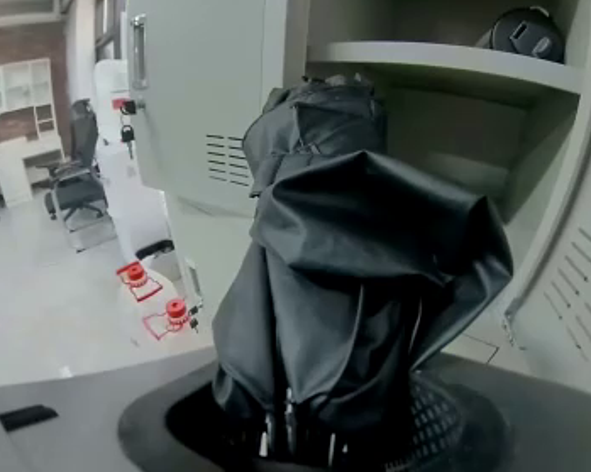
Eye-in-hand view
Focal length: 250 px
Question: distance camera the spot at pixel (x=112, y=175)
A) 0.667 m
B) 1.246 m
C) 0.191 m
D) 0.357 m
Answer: B

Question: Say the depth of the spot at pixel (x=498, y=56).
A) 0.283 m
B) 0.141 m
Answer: B

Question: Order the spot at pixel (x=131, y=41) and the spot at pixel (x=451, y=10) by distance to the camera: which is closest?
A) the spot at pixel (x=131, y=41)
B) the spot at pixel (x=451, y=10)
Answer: A

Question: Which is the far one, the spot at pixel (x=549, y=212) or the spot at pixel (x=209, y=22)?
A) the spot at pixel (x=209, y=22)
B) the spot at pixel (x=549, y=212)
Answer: A

